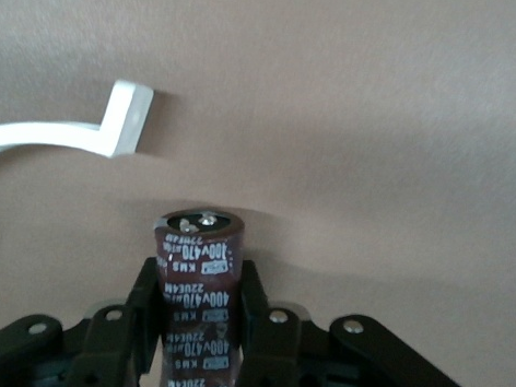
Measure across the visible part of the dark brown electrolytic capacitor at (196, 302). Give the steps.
Real size ≈ 2.3 cm
Opposite edges: (164, 302), (239, 302)
Size in pixels = 239 - 164 = 75 px
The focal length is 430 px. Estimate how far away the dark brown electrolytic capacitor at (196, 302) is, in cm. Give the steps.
Depth = focal length · real size / size in pixels = 430 · 2.3 / 75 = 13.2 cm
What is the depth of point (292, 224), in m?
0.162
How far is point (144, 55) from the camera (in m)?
0.159
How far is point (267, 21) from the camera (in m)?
0.155
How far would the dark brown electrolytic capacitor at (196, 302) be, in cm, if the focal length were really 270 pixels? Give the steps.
Depth = focal length · real size / size in pixels = 270 · 2.3 / 75 = 8.3 cm
